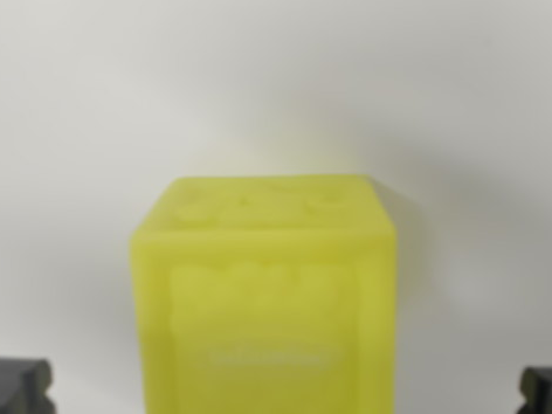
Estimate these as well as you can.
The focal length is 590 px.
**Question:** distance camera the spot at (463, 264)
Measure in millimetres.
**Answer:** 172 mm

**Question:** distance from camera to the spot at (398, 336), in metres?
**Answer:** 0.179 m

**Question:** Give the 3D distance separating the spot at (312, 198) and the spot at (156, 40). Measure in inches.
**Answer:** 2.3 in

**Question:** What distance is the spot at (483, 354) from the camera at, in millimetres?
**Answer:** 180 mm

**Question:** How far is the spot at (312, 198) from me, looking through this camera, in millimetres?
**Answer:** 146 mm

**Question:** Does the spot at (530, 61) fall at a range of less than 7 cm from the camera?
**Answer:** no

